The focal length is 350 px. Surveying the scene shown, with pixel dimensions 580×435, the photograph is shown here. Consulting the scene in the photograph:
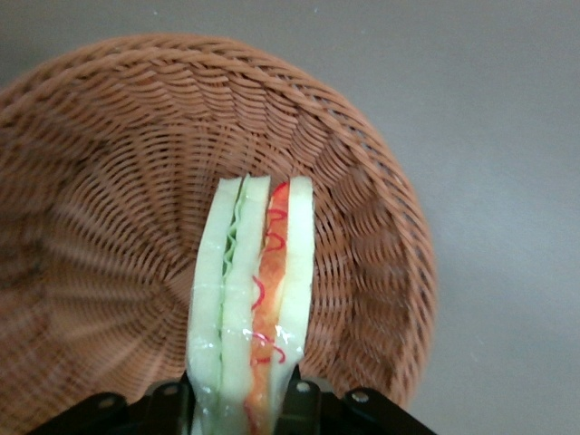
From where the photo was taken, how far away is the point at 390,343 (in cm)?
20.5

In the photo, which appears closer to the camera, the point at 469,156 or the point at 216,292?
the point at 216,292

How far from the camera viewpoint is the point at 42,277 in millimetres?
231

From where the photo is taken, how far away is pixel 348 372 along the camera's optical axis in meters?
0.226

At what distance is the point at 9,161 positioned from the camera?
0.201m

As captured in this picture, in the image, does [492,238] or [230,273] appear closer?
[230,273]

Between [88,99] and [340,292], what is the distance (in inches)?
7.50

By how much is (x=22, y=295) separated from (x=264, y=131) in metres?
0.188

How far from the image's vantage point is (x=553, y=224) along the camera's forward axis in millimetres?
246

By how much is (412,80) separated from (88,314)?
26.9cm

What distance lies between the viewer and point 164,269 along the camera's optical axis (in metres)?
0.238

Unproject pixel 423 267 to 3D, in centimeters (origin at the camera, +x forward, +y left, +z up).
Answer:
(19.3, -7.2, -2.5)

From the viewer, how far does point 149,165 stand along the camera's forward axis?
22.7 cm

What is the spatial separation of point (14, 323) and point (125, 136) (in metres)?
0.138

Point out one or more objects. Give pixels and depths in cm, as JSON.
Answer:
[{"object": "sandwich", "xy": [258, 290], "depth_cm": 12.9}]

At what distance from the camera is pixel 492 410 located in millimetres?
263

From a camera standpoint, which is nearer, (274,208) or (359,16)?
(274,208)

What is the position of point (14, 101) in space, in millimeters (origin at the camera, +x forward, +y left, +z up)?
(184, 146, 64)
